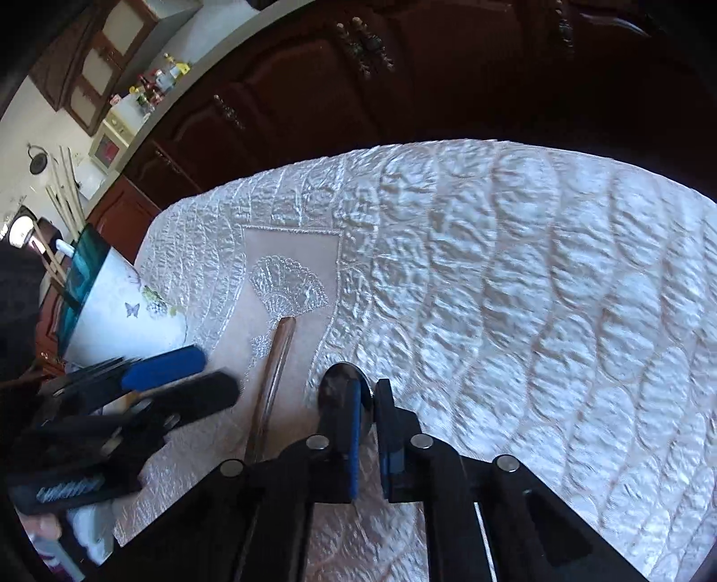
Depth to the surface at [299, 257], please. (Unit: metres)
about 0.167 m
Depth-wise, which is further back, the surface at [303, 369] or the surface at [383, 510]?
the surface at [303, 369]
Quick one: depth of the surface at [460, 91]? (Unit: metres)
about 0.406 m
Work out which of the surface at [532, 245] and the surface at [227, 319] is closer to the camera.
the surface at [532, 245]
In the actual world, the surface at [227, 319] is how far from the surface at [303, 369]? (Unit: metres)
about 0.092 m
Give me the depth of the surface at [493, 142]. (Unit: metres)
about 0.101 m
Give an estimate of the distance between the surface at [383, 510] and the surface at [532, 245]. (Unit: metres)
about 0.131 m
